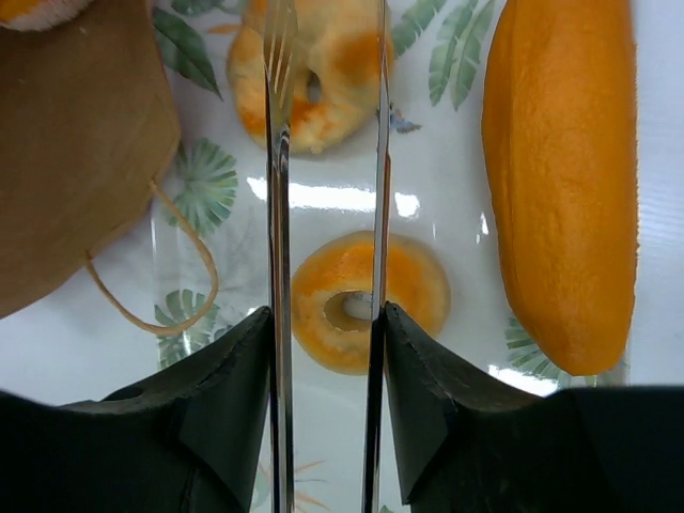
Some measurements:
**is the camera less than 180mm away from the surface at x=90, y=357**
no

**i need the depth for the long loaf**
approx. 192mm

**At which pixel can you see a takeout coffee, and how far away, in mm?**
The camera can't see the takeout coffee from here.

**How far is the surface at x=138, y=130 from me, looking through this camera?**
approx. 295mm

